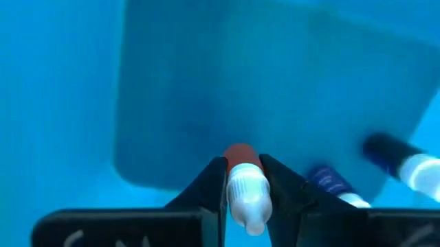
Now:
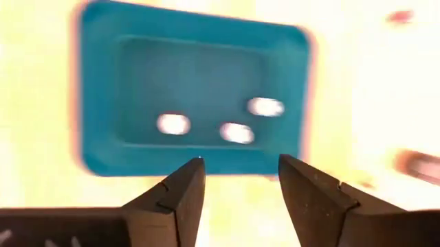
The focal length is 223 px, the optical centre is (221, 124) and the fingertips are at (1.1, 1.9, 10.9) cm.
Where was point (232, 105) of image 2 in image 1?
[343, 140]
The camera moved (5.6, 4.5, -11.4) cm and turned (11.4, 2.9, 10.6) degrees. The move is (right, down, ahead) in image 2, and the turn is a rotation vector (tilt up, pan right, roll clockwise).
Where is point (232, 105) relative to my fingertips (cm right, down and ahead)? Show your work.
In image 1: (343, 140)
Lens distortion: small
Corrected for the turn = (343, 140) rotated by (-11.4, -2.9, -10.6) degrees = (336, 162)
Shift in x = 336 − 232 = 104 px
Pixels from centre = 336 − 221 = 115 px
Depth = (focal length × move right − pixels from centre × move ahead) / shift = (223 × 5.6 − 115 × (-11.4)) / 104 = (1248.8 − (-1311)) / 104 = 2559.8 / 104 = 24.6 cm
Right of the camera = (x − centre x) × depth / focal length = (232 − 221) × 24.6 / 223 = 1.2 cm
Down from the camera = (y − centre y) × depth / focal length = (105 − 124) × 24.6 / 223 = -2.1 cm
Offset = (right, down, depth) − fingertips = (1.2, -2.1, 24.6) − (1.1, 1.9, 10.9) = (0.1, -4.0, 13.7) cm
Would the fingertips close on that exact spot? no
